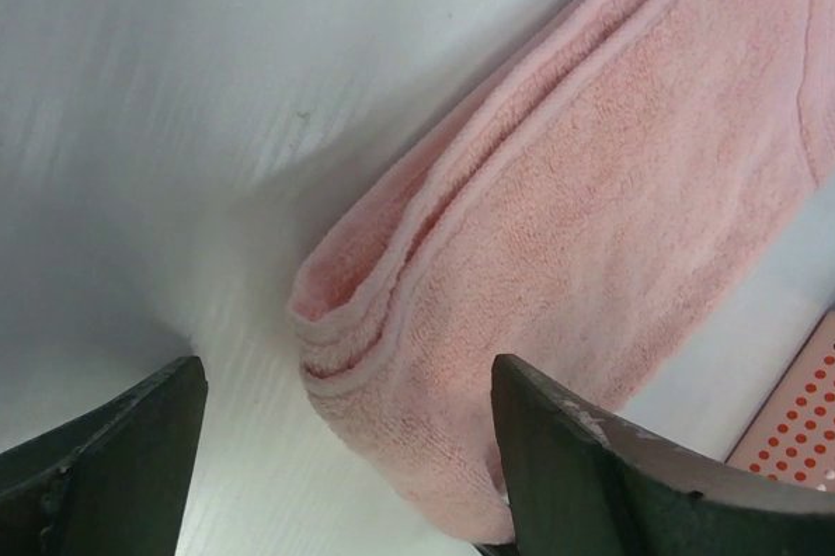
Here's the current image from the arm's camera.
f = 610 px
With the gripper as reference, the pale pink towel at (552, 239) sits to the right.
